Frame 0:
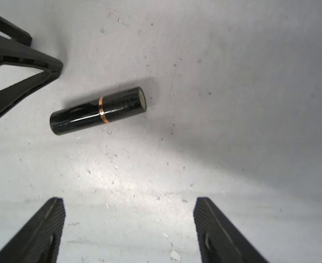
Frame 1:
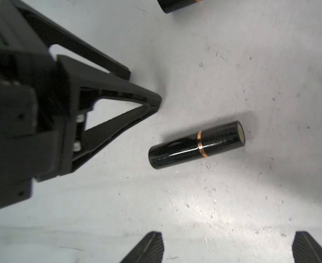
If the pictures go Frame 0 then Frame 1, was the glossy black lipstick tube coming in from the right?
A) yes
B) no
B
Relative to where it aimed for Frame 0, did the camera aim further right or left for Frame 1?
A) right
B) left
B
